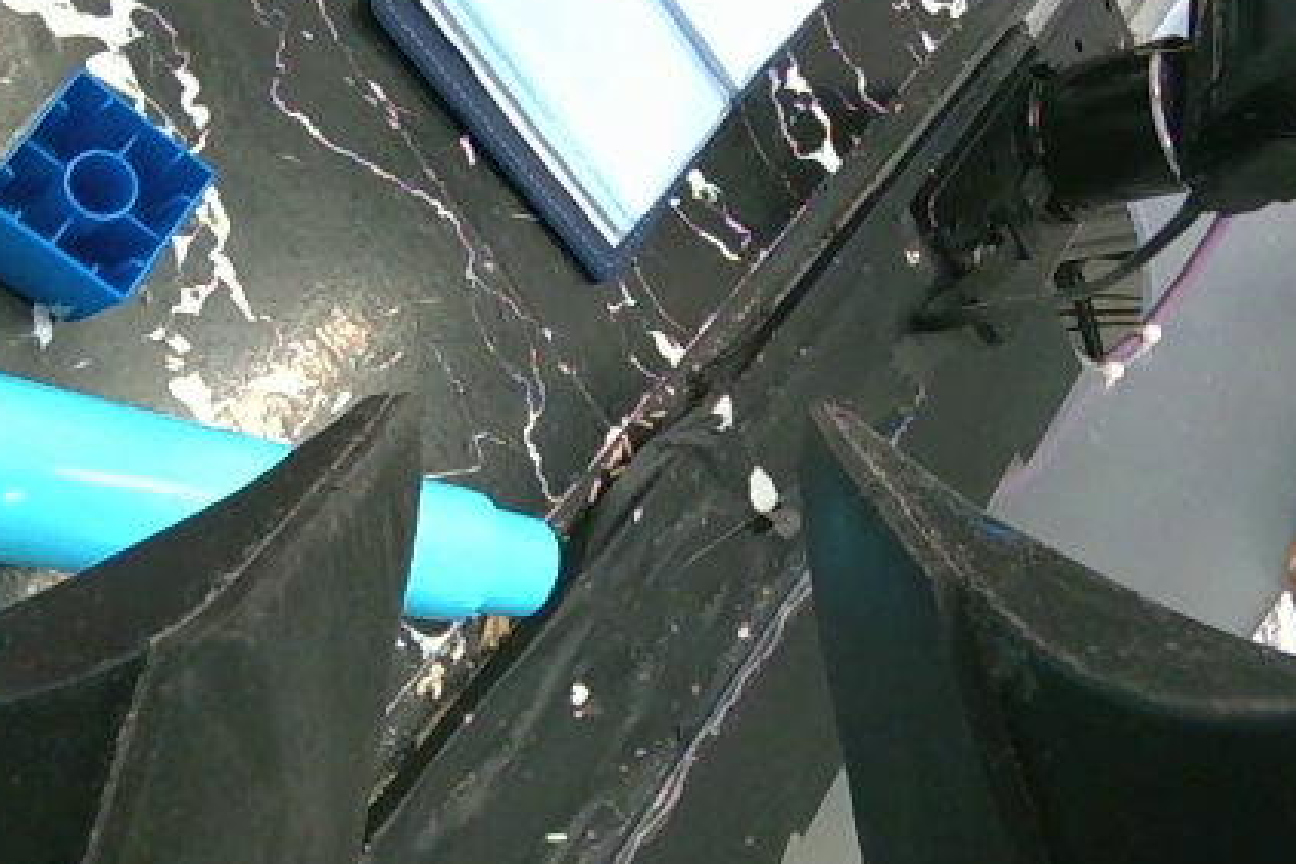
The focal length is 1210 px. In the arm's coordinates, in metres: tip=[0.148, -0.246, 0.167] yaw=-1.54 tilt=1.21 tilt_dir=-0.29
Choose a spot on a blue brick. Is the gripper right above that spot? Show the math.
Blue brick: at (81, 209)
Spot straight below the gripper: (213, 472)
Offset right in the picture ≈ -0.035 m
Offset up in the picture ≈ 0.045 m
Picture right, in the arm's axes = (cos(yaw), sin(yaw)) = (cos(-1.54), sin(-1.54)) = (0.031, -1.000)
Picture up, in the arm's axes = (-sin(yaw), cos(yaw)) = (1.000, 0.031)
Move = offset right × picture right + offset up × picture up = -0.035 × (0.031, -1.000) + 0.045 × (1.000, 0.031) = (0.044, 0.036) m
Goal = tip + move = (0.148, -0.246) + (0.044, 0.036) = (0.192, -0.210) m
Distance to move = √(0.044² + 0.036²) = 0.057 m
Lined up (within 0.02 m)? 0.057 ≥ 0.02, so no
